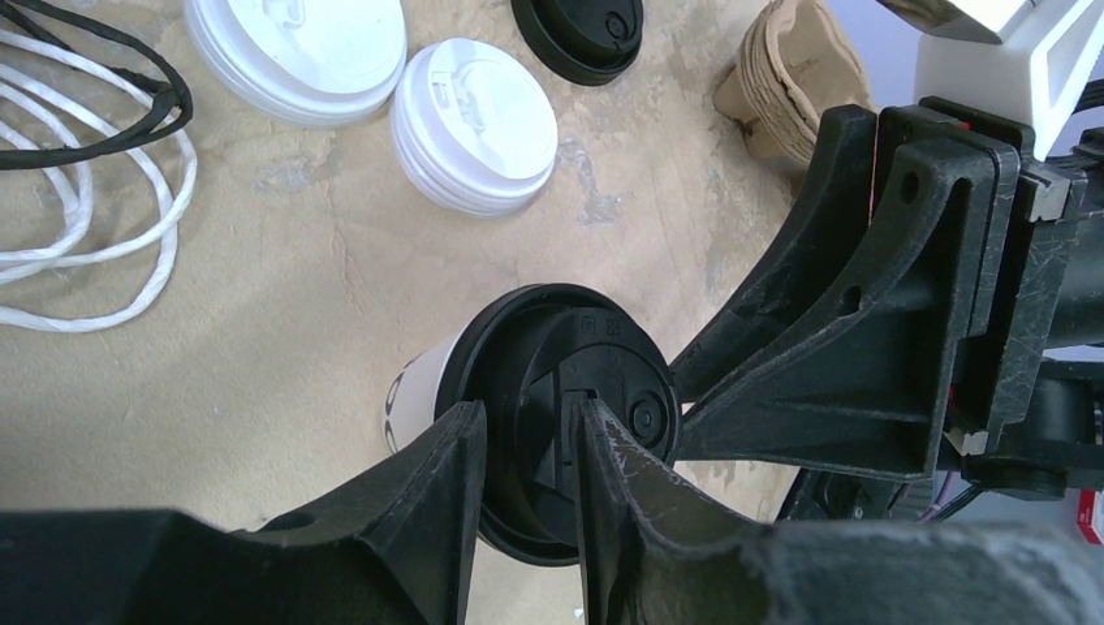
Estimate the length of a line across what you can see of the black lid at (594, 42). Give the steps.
Actual span ≈ 7.1 cm
Endpoints: (526, 42), (641, 42)
Apparent span = 641 - 526 = 115 px
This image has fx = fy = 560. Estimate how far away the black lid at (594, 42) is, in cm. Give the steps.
Depth = focal length * actual span / apparent span = 560 * 7.1 / 115 = 34.6 cm
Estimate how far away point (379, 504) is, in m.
0.080
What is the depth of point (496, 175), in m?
0.270
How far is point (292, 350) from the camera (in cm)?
23.9
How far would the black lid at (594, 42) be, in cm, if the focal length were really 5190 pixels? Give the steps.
Depth = focal length * actual span / apparent span = 5190 * 7.1 / 115 = 320.4 cm
